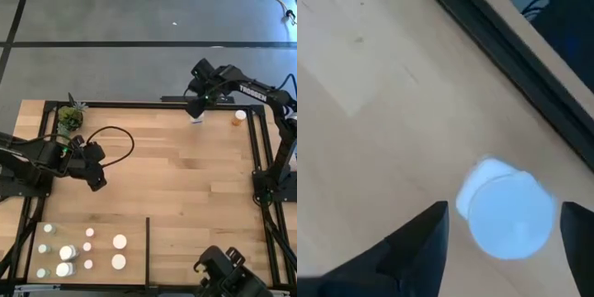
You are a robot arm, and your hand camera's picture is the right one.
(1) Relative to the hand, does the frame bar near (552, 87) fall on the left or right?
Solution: right
